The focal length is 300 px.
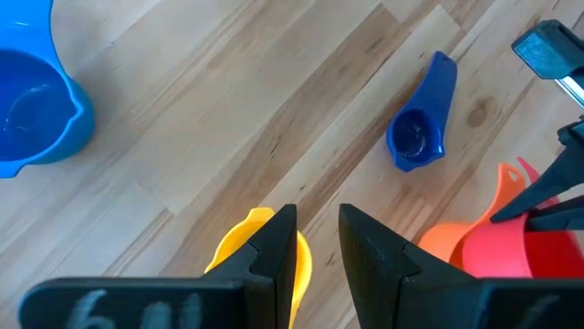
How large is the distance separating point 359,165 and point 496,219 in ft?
0.37

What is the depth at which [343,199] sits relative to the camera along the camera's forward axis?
0.27 metres

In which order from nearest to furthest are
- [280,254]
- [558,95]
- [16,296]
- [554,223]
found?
1. [280,254]
2. [554,223]
3. [16,296]
4. [558,95]

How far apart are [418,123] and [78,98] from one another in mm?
275

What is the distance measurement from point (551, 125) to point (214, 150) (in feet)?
1.19

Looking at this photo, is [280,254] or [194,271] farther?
[194,271]

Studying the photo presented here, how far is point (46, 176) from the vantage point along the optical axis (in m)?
0.23

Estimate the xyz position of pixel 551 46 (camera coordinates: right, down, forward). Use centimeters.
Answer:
(13.7, -6.4, 15.5)

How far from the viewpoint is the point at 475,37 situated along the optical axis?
0.31 metres

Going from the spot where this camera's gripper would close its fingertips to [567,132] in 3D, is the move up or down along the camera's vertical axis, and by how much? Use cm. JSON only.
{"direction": "up", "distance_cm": 3.8}

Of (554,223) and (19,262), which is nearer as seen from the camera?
(554,223)

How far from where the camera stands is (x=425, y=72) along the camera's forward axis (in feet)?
0.97

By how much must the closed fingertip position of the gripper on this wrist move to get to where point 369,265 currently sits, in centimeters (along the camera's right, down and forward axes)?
(0.9, 0.6, -3.5)

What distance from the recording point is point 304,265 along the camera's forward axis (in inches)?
8.78

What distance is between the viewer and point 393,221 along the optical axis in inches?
11.04

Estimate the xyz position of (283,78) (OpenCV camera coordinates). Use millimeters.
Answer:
(-10, -80, 266)

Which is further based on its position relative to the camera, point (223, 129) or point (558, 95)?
point (558, 95)

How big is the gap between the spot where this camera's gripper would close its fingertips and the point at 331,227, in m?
0.16

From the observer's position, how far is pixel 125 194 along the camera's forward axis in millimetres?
235

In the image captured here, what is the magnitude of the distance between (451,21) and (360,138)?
0.537ft

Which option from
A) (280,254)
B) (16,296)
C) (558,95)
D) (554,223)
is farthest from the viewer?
(558,95)

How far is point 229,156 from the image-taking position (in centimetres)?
25.3

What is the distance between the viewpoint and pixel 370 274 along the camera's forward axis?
7.4cm

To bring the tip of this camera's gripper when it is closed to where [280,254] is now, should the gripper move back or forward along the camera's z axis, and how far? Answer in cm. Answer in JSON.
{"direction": "back", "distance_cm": 4.2}

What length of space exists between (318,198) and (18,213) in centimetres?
23.4

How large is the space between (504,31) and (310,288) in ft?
1.11

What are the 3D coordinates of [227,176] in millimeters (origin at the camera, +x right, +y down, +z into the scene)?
(-56, 8, 252)
